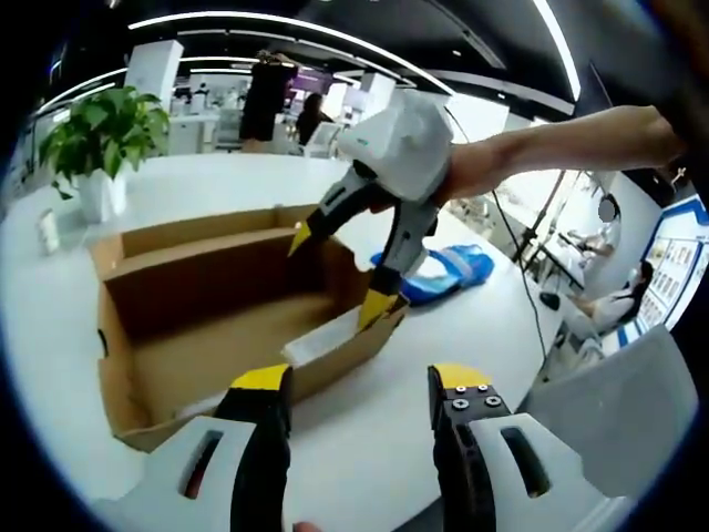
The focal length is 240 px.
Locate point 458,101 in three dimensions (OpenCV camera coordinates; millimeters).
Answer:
(2196, -3770, 4118)

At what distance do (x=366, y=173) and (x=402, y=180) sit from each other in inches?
1.12

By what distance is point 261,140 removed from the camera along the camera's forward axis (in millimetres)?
2242

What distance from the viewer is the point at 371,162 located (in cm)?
14.6

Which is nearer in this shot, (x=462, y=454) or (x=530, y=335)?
(x=462, y=454)

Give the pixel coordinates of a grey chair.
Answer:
[620,410]

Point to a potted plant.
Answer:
(99, 133)

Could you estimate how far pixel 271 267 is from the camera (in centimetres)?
28.2

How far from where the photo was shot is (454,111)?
4.251 meters

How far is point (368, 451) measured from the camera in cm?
17.6

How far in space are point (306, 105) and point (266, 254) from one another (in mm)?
2804

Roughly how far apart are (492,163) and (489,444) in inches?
8.30

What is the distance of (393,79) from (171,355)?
6.878 m

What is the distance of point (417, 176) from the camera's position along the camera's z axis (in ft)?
0.511

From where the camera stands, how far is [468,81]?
11.090ft

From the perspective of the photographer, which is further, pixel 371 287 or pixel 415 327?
pixel 415 327

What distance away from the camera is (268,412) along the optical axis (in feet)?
0.216

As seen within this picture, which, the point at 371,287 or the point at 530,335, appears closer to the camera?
the point at 371,287

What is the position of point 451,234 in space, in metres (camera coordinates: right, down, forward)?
(0.287, -0.099, 0.718)

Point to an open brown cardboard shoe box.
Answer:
[144,355]
